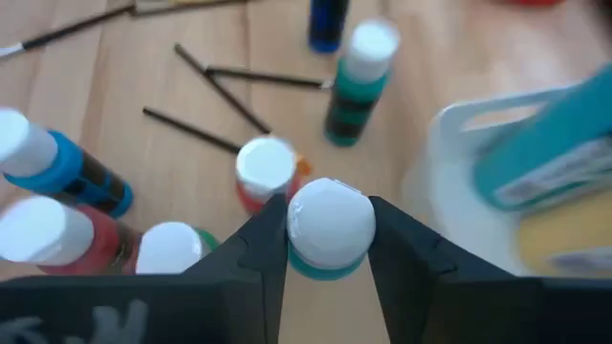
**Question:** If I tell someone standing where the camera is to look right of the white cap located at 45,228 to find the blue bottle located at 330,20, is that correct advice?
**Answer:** yes

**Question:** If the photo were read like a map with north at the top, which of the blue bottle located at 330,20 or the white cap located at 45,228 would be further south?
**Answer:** the white cap

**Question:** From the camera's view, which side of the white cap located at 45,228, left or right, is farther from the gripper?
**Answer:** left

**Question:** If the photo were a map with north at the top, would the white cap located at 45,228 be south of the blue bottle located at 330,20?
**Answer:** yes

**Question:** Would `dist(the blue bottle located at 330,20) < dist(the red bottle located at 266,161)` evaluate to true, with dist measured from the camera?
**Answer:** no

